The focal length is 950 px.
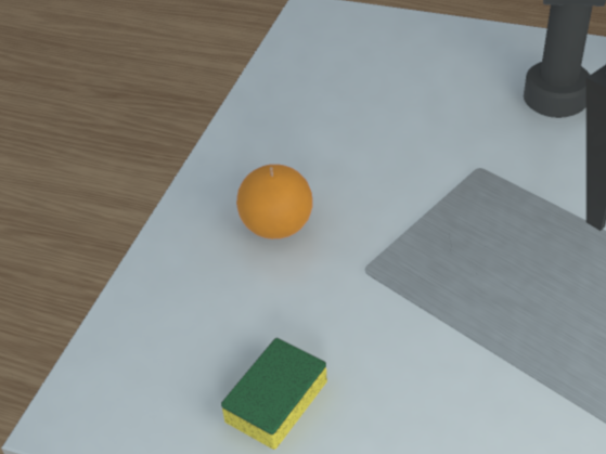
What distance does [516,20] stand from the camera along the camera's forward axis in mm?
2741

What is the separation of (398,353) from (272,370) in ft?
0.403

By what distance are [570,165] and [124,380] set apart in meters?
0.533

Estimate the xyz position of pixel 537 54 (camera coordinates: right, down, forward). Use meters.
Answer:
(0.293, -0.215, 1.187)

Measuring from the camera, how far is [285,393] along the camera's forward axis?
815 millimetres

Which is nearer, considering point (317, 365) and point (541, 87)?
point (317, 365)

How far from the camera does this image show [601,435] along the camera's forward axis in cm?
80.5

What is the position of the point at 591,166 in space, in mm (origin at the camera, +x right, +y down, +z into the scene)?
(176, -37, 579)

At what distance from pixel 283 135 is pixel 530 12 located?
1.870 m

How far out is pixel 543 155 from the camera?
41.54 inches

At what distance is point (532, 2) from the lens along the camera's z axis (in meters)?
2.799

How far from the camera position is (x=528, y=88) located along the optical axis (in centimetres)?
109.8

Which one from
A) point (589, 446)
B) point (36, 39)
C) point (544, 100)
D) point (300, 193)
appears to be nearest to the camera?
point (589, 446)

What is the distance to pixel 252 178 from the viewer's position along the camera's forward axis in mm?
954

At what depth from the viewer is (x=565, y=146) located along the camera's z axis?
41.86 inches

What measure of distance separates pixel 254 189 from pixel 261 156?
143 mm

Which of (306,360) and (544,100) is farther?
(544,100)
